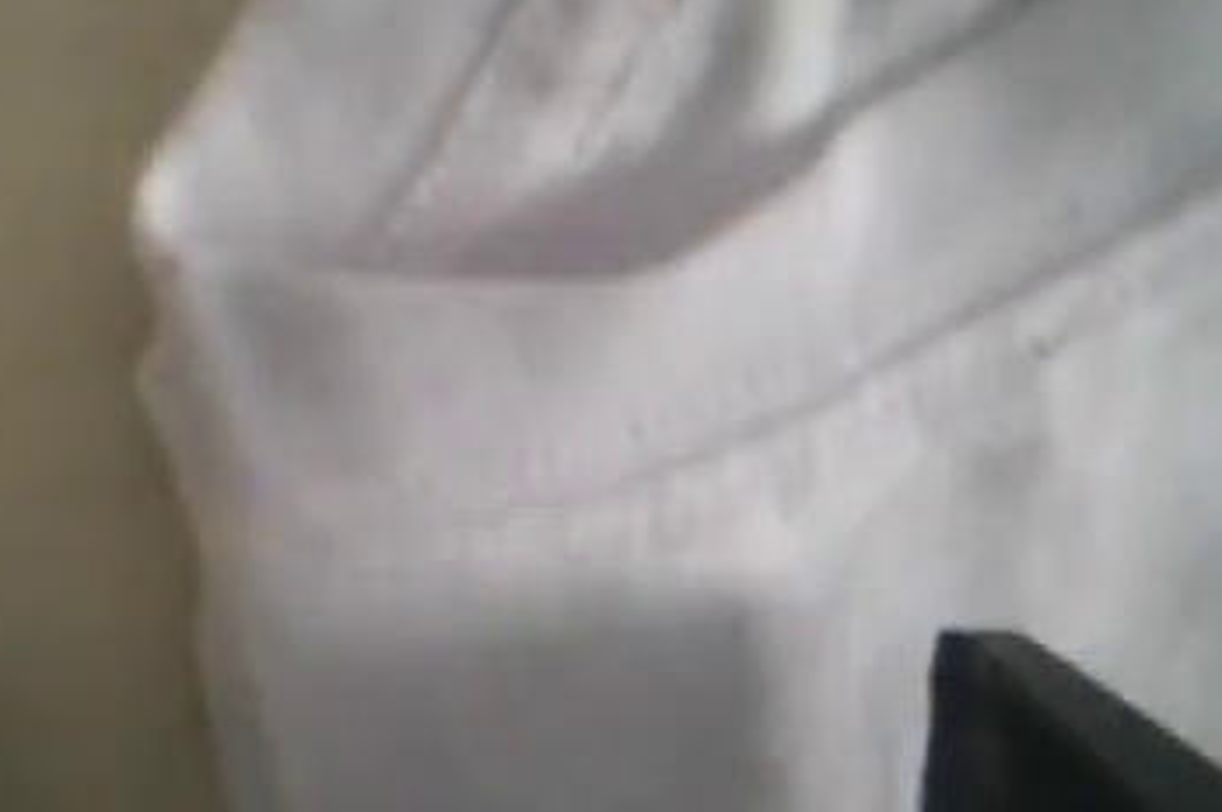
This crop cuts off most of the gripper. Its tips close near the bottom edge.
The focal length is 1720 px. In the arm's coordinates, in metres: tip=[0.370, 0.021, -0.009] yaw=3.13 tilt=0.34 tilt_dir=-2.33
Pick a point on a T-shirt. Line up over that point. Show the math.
T-shirt: pixel (842, 155)
Spot straight below the gripper: (390, 741)
Offset right in the picture ≈ 0.038 m
Offset up in the picture ≈ 0.042 m
Picture right, in the arm's axes = (cos(yaw), sin(yaw)) = (cos(3.13), sin(3.13)) = (-1.000, 0.012)
Picture up, in the arm's axes = (-sin(yaw), cos(yaw)) = (-0.012, -1.000)
Move = offset right · picture right + offset up · picture up = 0.038 · (-1.000, 0.012) + 0.042 · (-0.012, -1.000) = (-0.039, -0.042) m
Goal = tip + move = (0.370, 0.021) + (-0.039, -0.042) = (0.331, -0.021) m
Length of the move = √((-0.039)² + (-0.042)²) = 0.057 m
Lined up before moving (within 0.02 m)? 0.057 ≥ 0.02, so no
